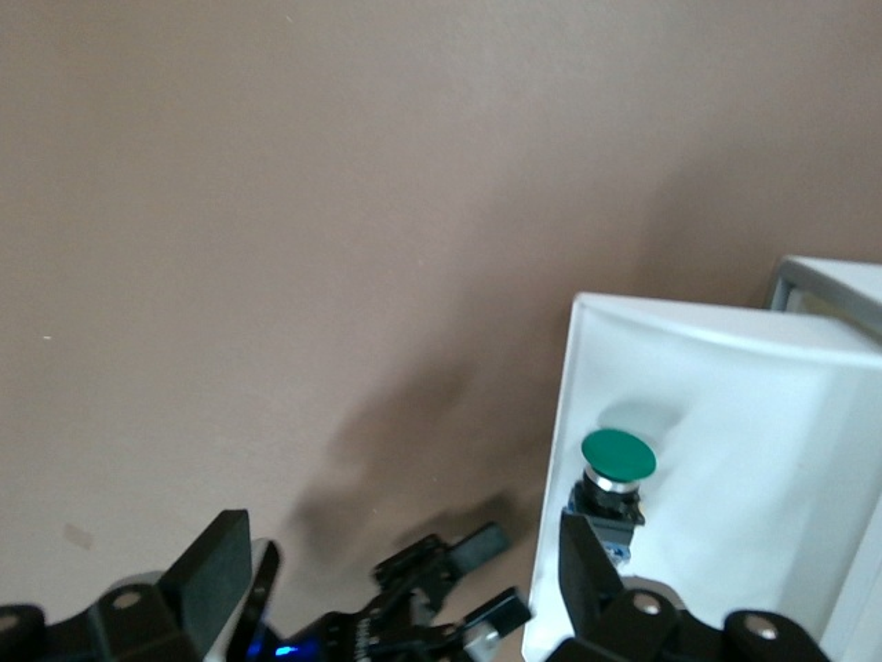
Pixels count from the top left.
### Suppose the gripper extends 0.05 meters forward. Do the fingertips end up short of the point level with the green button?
yes

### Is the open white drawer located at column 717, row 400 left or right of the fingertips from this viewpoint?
right

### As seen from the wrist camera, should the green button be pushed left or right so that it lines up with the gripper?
left

